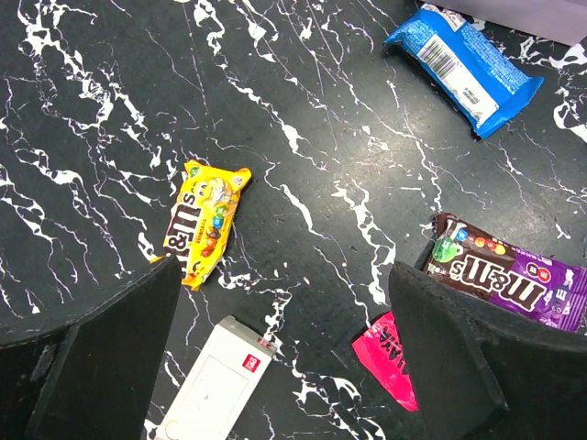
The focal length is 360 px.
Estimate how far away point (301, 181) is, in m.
0.332
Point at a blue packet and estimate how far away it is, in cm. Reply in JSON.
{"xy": [463, 67], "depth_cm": 28.8}
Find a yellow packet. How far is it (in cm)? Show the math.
Pixel: (206, 221)
Edge pixels: (172, 211), (230, 232)
Apparent size = sqrt((230 - 172)^2 + (232 - 211)^2) = 62 px
True size ≈ 5.5 cm
Depth = focal length * true size / apparent size = 360 * 5.5 / 62 = 31.9 cm
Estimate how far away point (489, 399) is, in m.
0.074
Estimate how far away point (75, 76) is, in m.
0.373
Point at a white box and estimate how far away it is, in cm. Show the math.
Pixel: (215, 386)
Edge pixels: (188, 374), (244, 407)
Apparent size = sqrt((244 - 188)^2 + (407 - 374)^2) = 65 px
True size ≈ 5.5 cm
Depth = focal length * true size / apparent size = 360 * 5.5 / 65 = 30.5 cm
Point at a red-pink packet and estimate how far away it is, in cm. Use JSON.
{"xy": [396, 366], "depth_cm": 30.6}
